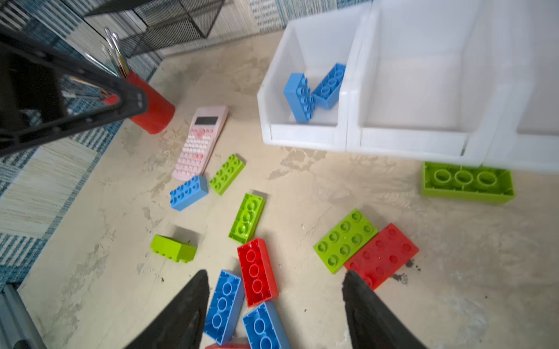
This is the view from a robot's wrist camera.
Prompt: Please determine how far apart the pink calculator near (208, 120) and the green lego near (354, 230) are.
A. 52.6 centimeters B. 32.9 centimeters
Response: B

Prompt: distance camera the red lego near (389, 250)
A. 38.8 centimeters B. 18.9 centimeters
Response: B

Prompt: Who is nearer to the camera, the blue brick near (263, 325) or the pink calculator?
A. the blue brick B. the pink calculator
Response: A

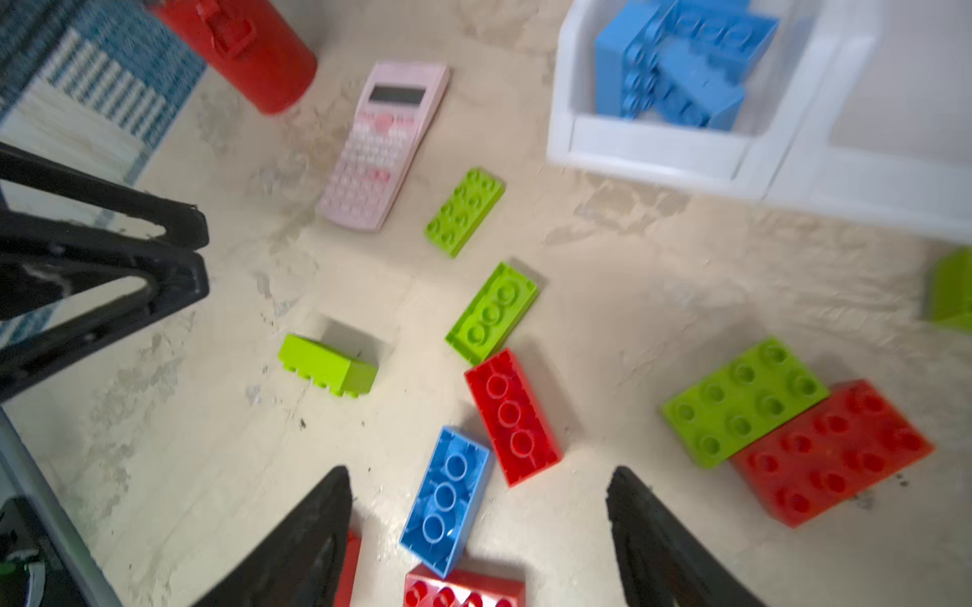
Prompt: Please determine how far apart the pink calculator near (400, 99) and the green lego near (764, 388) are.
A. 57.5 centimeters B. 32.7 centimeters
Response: B

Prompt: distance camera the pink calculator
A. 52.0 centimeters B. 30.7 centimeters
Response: B

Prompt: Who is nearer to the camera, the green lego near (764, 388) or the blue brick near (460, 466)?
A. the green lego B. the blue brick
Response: A

